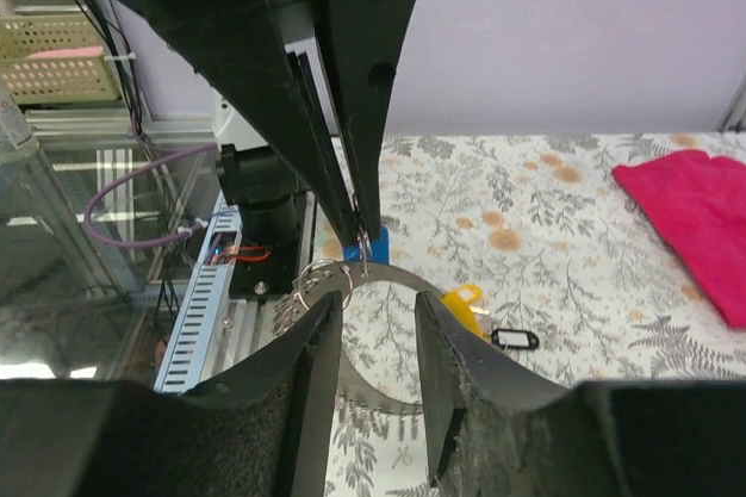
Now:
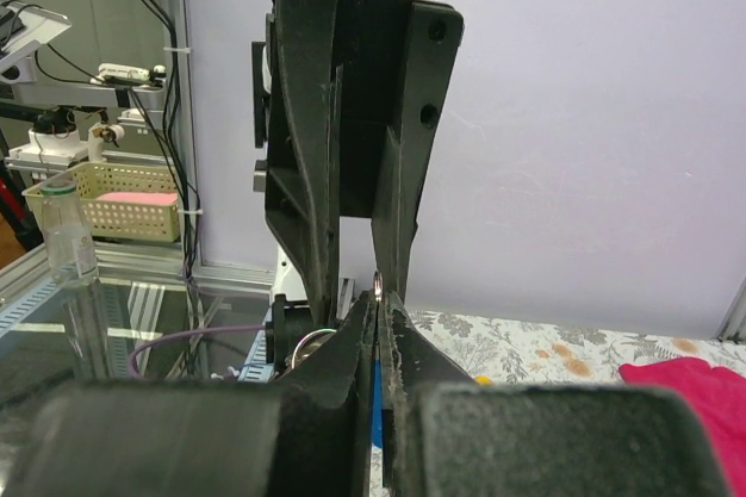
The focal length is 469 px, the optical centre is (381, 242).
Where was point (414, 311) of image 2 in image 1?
[391, 139]
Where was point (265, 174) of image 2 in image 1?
moved
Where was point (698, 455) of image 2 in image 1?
on the gripper
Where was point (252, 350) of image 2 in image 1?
[218, 200]
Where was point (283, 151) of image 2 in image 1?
moved
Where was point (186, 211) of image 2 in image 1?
[116, 57]
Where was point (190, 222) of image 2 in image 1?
[124, 70]
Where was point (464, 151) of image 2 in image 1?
out of view
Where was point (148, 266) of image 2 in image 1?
[94, 129]
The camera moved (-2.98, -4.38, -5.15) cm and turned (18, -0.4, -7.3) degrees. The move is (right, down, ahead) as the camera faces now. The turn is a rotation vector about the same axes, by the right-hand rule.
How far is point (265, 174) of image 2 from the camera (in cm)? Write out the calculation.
Same point in image 1: it moved, so can't triangulate
Estimated depth ≈ 21.5 cm
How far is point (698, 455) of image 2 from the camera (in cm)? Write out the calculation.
Same point in image 1: it moves with the camera, so can't triangulate
Estimated depth ≈ 3.1 cm
